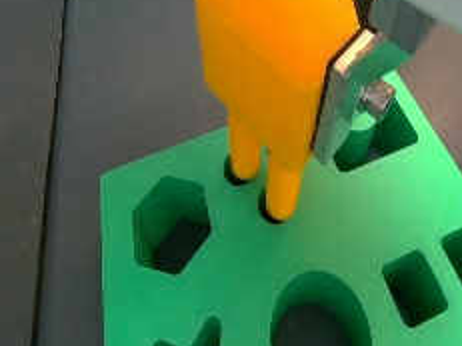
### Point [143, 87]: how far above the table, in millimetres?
0 millimeters

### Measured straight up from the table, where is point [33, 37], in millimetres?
27 millimeters

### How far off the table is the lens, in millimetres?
227 millimeters

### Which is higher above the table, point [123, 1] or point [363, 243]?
point [363, 243]

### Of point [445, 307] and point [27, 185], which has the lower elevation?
point [27, 185]

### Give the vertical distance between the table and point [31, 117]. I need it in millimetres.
20 millimeters

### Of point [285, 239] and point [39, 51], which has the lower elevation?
point [39, 51]

